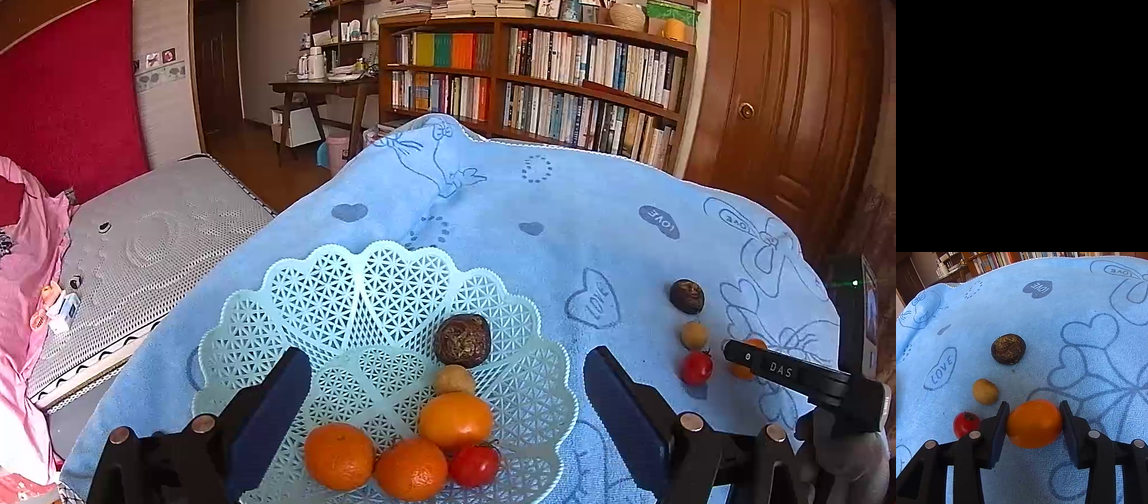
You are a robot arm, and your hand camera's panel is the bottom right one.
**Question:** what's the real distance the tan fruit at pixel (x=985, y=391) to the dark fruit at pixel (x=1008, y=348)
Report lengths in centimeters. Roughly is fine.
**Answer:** 6 cm

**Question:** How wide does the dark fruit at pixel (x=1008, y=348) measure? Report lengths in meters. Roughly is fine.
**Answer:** 0.04 m

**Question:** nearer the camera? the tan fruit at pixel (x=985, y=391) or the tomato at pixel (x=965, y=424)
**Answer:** The tomato

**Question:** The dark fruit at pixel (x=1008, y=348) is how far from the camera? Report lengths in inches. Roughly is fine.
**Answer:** 7 in

